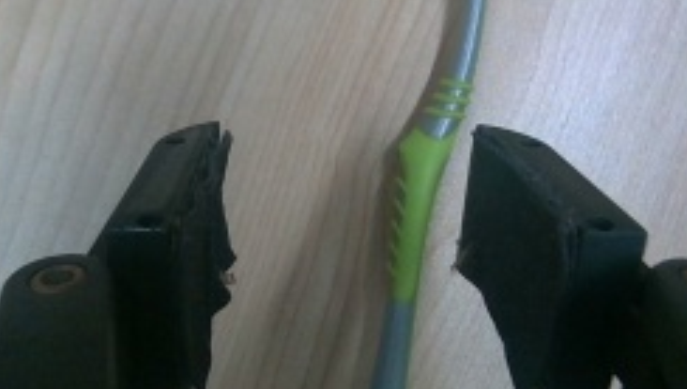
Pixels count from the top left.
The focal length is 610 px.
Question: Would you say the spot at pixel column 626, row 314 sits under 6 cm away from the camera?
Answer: No.

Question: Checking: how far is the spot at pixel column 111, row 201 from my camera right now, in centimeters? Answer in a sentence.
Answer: The spot at pixel column 111, row 201 sits 14.5 cm from the camera.

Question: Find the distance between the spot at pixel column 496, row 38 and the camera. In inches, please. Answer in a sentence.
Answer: In this image, the depth of the spot at pixel column 496, row 38 is roughly 5.8 in.

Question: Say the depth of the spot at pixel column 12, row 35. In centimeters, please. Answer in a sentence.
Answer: The z-distance from the camera to the spot at pixel column 12, row 35 is 14.4 cm.

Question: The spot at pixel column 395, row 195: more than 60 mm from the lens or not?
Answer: Yes.

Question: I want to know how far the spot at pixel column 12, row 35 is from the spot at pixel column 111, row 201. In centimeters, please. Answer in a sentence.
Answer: Measured point to point, the spot at pixel column 12, row 35 and the spot at pixel column 111, row 201 are 4.9 cm apart.

